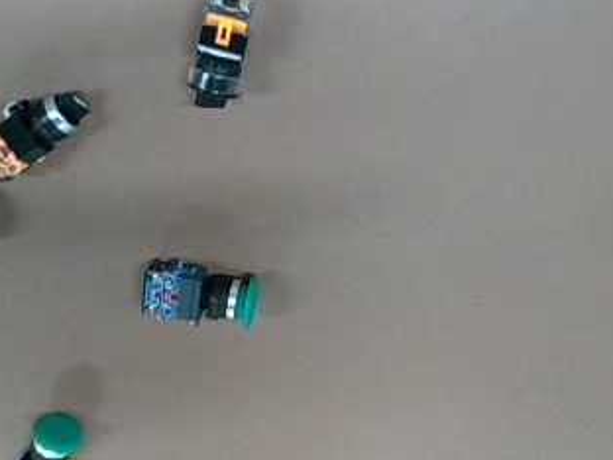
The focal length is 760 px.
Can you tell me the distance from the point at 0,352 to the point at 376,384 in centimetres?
28.7

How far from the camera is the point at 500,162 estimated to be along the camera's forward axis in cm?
52.4

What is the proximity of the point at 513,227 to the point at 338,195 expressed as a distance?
0.128 m

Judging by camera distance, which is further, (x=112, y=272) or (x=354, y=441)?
(x=354, y=441)

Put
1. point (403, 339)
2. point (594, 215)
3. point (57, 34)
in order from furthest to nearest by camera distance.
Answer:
point (403, 339)
point (594, 215)
point (57, 34)

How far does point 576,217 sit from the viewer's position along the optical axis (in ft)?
1.761

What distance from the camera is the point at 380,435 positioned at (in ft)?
1.985

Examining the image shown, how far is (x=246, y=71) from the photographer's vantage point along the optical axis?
0.507m

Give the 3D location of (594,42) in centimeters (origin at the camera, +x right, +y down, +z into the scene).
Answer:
(19.0, -12.4, 49.4)

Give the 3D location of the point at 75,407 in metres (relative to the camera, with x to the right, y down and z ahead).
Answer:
(-0.180, 0.140, 0.601)

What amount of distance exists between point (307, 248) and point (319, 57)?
0.135 meters

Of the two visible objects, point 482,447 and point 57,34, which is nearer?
point 57,34

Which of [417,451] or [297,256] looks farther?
[417,451]

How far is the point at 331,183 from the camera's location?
0.532m

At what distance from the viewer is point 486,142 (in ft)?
1.704

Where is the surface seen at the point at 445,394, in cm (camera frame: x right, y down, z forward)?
(10.9, 12.9, 59.0)

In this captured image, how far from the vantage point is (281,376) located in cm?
58.7

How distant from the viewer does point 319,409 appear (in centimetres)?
59.8

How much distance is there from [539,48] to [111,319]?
0.360 metres

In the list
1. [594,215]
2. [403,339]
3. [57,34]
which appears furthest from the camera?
[403,339]

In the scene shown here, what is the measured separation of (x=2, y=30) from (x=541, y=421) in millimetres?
486

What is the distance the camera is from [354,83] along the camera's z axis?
50.8cm

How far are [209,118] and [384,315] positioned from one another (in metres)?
0.192
